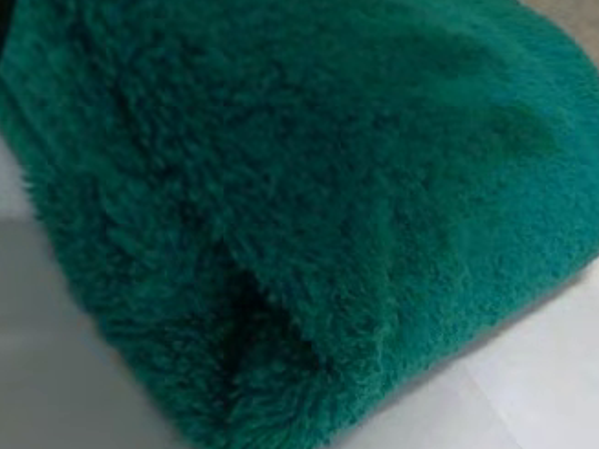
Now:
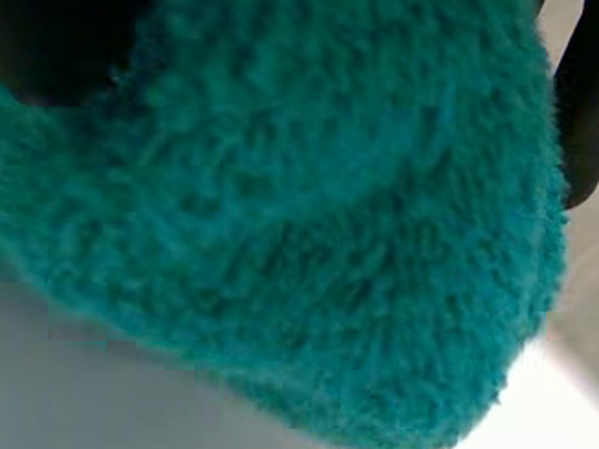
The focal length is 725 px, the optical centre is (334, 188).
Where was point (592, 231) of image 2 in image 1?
out of view
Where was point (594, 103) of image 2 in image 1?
moved
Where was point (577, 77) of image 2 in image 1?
moved
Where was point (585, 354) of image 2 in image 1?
out of view
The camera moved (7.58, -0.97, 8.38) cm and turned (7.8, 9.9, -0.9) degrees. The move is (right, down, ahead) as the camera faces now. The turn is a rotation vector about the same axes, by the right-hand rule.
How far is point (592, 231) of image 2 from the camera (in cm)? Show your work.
In image 1: out of view, so can't triangulate
Depth: about 58.1 cm
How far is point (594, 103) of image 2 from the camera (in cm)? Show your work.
In image 1: it moved, so can't triangulate
Depth: about 12.5 cm
